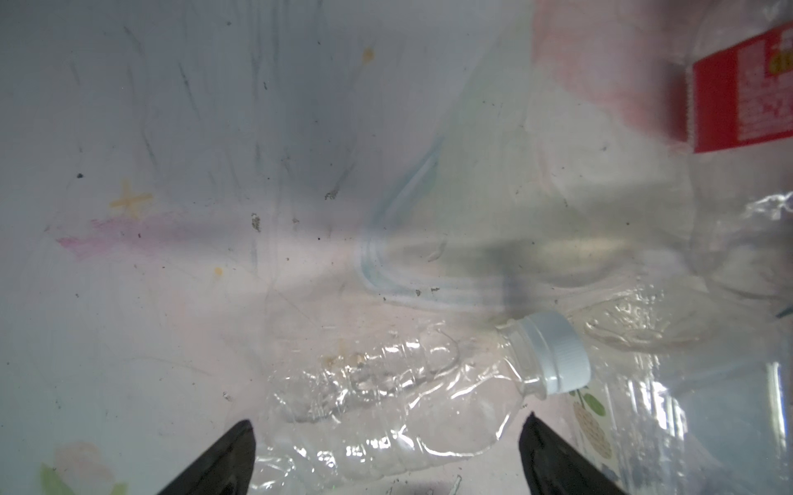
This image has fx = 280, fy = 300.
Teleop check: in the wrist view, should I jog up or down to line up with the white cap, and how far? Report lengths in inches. 0.4 up
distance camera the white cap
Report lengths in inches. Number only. 4.5
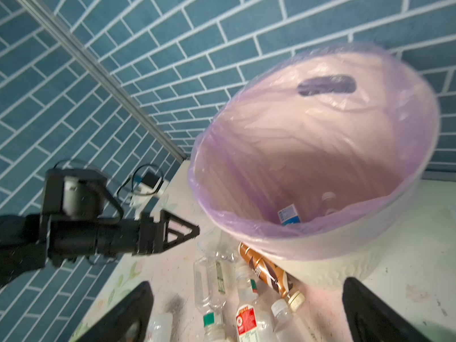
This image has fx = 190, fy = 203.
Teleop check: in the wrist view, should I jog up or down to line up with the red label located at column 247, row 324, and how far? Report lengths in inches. 11.5 down
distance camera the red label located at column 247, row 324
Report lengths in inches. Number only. 13.9
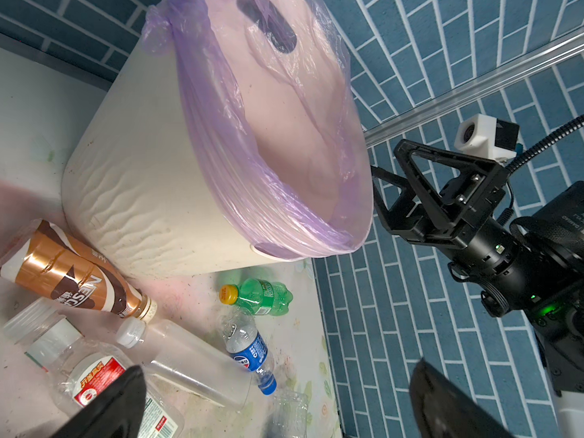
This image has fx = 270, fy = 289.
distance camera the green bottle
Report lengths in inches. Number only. 19.2
